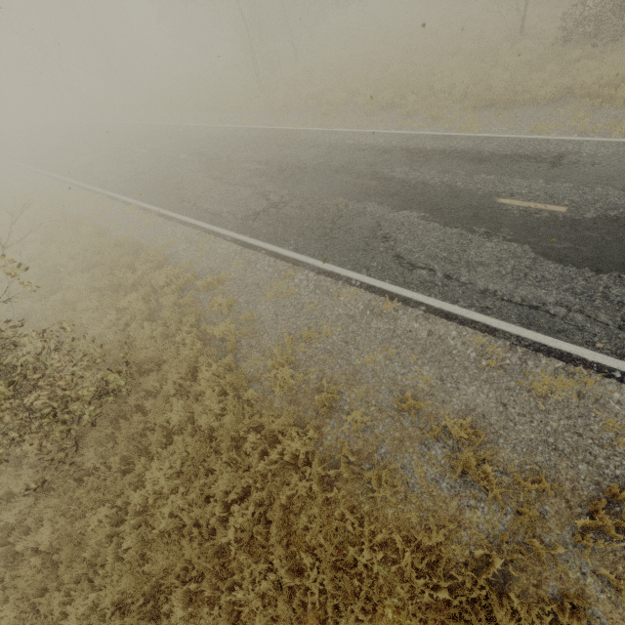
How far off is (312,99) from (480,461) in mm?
17888

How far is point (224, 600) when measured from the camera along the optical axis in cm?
437

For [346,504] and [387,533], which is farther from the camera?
[346,504]

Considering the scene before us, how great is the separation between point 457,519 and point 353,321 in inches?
154

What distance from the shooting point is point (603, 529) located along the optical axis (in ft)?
13.0

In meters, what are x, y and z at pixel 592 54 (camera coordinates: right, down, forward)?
(10.66, -9.84, 11.91)

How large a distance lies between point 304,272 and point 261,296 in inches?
51.4

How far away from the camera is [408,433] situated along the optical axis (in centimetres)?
526

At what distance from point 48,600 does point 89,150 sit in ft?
82.5

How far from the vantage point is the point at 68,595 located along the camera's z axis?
5160 mm

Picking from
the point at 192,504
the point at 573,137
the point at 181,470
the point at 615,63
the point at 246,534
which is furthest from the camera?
the point at 615,63

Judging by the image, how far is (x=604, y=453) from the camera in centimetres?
445

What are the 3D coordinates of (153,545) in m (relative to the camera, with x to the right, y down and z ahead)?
(-2.65, 3.90, 5.23)

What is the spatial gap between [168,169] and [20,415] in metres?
13.8

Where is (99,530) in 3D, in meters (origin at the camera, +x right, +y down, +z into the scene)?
(-3.64, 3.72, 5.33)

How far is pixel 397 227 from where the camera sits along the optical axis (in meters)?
8.28

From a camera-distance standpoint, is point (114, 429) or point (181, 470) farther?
point (114, 429)

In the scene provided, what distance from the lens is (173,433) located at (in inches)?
259

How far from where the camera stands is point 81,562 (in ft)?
16.3

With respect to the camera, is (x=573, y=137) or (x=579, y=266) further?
(x=573, y=137)

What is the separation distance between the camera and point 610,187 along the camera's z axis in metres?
7.26

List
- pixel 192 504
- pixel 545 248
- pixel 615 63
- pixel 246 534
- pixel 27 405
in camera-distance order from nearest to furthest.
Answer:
pixel 27 405 < pixel 246 534 < pixel 192 504 < pixel 545 248 < pixel 615 63
